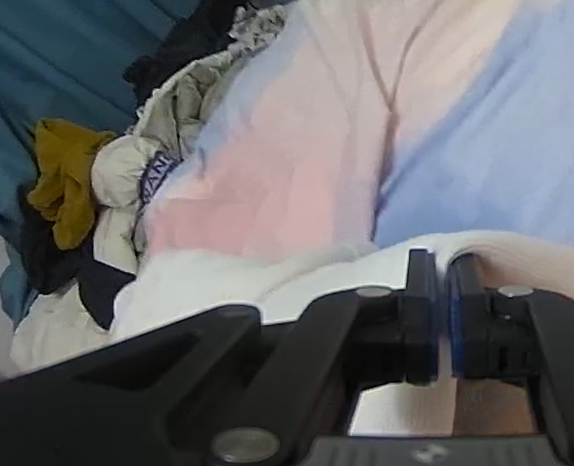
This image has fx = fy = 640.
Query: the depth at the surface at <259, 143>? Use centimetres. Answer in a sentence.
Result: Relative to the camera, the surface at <259, 143> sits at a depth of 57.2 centimetres.
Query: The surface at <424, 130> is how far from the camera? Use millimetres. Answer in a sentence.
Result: From the viewpoint of this photo, the surface at <424, 130> is 408 millimetres away.
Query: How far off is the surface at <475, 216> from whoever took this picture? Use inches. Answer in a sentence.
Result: In camera coordinates, the surface at <475, 216> has a depth of 13.1 inches.
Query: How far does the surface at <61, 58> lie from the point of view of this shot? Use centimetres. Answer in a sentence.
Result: Relative to the camera, the surface at <61, 58> sits at a depth of 157.1 centimetres.
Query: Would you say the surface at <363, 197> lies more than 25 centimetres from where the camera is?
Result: Yep
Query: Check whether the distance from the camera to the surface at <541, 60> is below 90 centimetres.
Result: Yep
